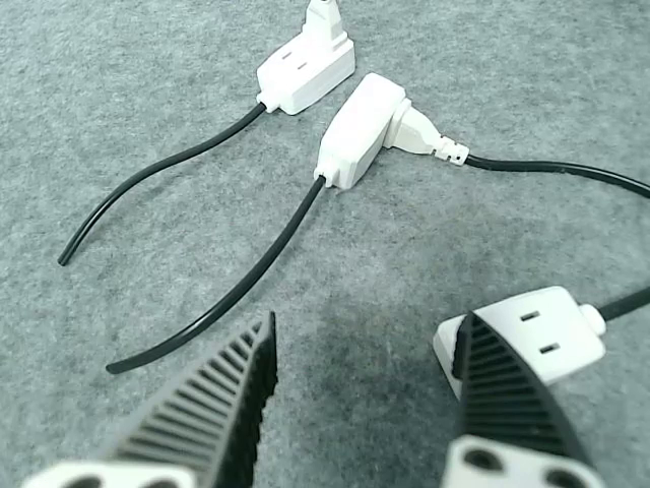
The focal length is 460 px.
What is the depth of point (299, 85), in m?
0.235
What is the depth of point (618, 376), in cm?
16.3
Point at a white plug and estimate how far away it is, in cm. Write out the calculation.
Position in the image: (315, 61)
Edges: (274, 111), (342, 23)
Size in the image = √((342 − 274)² + (111 − 23)²) = 111 px
Real size ≈ 5.6 cm
Depth = focal length × real size / size in the image = 460 × 5.6 / 111 = 23.2 cm
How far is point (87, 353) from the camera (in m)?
0.191
